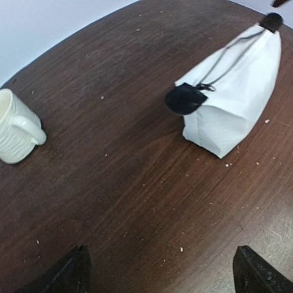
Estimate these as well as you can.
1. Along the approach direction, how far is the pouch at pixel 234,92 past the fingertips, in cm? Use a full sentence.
The along-axis distance from the fingertips to the pouch at pixel 234,92 works out to 15.2 centimetres.
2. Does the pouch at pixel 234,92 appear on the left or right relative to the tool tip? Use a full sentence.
With respect to the fingers, the pouch at pixel 234,92 is located on the right.
